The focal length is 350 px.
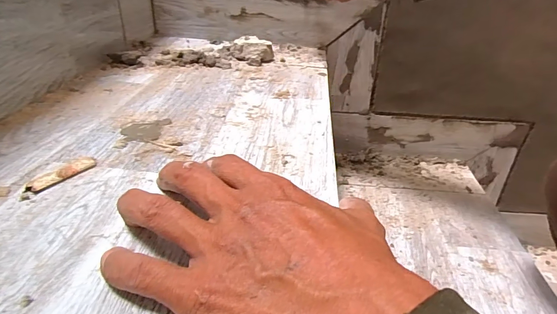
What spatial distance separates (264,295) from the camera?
0.14 m

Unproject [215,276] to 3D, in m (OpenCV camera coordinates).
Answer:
(-0.026, 0.049, 0.145)

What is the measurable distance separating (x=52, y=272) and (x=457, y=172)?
1.993ft

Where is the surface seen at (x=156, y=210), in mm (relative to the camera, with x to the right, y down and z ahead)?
(-58, 26, 167)

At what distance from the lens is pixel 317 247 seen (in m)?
0.14

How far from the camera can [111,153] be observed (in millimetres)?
263

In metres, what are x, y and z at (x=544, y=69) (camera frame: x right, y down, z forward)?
(0.411, -0.135, 0.545)

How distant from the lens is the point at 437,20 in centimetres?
52.2

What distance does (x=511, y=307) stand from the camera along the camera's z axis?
38.2cm

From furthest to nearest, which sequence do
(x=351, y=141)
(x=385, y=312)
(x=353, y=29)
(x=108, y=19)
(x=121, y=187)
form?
1. (x=351, y=141)
2. (x=353, y=29)
3. (x=108, y=19)
4. (x=121, y=187)
5. (x=385, y=312)

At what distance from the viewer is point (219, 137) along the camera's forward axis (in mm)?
296

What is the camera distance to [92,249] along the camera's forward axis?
18.4 centimetres

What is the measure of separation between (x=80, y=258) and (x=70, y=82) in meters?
0.26

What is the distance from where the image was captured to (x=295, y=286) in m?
0.13

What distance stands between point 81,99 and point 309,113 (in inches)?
8.78

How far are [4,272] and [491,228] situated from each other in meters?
0.53

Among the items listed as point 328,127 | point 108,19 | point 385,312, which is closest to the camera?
point 385,312

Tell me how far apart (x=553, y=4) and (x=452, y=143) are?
0.796 feet

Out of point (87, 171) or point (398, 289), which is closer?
point (398, 289)

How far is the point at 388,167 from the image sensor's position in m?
0.61

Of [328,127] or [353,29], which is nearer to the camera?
[328,127]

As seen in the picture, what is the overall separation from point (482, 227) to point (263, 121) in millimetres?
363

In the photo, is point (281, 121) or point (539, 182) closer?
point (281, 121)
